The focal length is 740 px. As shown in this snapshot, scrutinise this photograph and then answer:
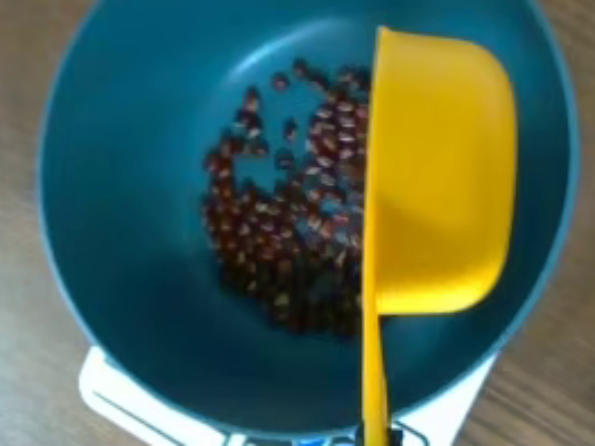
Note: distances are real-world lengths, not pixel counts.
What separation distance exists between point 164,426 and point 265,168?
118 millimetres

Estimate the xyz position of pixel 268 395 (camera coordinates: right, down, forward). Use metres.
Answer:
(-0.009, 0.055, 0.239)

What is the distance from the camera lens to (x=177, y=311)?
27.0 centimetres

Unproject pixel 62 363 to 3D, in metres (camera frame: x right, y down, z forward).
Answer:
(-0.106, 0.065, 0.353)

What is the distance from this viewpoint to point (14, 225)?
1.212 ft

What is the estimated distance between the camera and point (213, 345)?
26.6cm

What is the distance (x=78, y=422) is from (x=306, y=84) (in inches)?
7.31

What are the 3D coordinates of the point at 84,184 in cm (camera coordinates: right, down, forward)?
(-7.1, -1.3, 26.0)

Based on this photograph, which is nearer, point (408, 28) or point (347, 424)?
point (347, 424)

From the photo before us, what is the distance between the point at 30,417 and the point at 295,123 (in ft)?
0.617

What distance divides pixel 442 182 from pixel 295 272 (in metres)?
0.156

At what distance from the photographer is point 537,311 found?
292mm

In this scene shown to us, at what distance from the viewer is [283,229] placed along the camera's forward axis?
28.2 centimetres

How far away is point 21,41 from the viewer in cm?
38.1

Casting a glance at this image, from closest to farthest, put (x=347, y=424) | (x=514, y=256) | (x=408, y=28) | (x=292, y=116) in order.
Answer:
(x=347, y=424) < (x=514, y=256) < (x=408, y=28) < (x=292, y=116)

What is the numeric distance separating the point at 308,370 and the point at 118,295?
0.228 feet

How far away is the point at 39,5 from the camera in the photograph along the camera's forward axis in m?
0.381

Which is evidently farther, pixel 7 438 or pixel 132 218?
pixel 7 438

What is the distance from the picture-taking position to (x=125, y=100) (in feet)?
0.889

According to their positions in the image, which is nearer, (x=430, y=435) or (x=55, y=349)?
(x=430, y=435)

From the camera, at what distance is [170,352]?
24.8 cm

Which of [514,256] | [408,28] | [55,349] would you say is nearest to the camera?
[514,256]

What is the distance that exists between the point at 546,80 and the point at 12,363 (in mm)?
276
